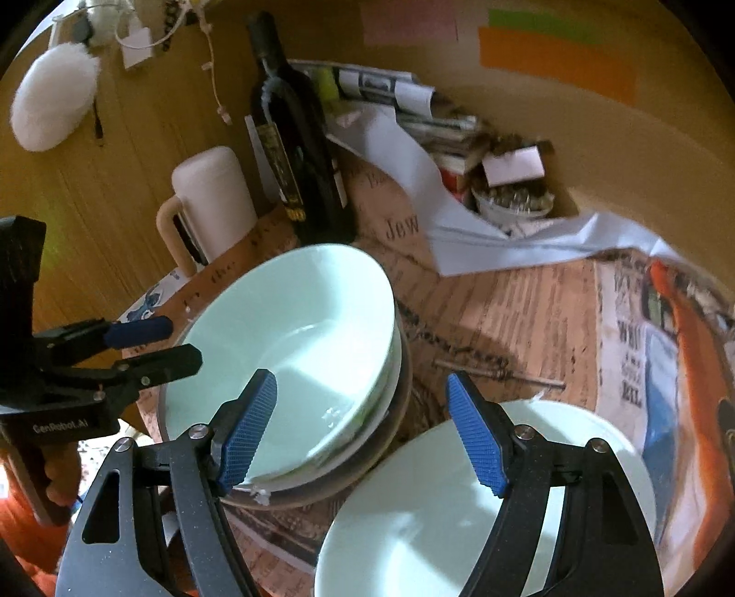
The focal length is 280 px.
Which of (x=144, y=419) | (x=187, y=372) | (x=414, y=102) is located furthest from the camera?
(x=414, y=102)

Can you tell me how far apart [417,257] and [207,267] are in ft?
0.764

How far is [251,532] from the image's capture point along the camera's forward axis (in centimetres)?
12.8

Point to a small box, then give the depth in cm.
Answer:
[514,165], 25.5 cm

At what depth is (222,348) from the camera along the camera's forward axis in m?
0.183

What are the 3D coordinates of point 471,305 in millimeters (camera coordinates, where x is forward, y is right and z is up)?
(234, 98, 0)

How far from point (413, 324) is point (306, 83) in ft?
0.815

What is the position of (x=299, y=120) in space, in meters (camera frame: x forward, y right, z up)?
(0.224, -0.056, 0.175)

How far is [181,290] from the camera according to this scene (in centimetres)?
27.5

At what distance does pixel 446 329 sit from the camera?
0.722 feet

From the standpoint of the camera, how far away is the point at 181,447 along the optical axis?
0.202 feet

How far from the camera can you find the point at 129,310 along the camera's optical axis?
27.5cm

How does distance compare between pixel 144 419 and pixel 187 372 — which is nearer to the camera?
pixel 187 372

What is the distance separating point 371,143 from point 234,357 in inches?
9.70

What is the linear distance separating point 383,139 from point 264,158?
0.166m

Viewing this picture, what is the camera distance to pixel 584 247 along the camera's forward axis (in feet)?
0.832

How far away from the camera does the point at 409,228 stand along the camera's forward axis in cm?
28.1

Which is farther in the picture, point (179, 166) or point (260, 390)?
point (179, 166)

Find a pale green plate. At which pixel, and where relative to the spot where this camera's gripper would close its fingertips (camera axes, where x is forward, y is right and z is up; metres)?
(460,510), offset (-0.012, 0.054, -0.075)
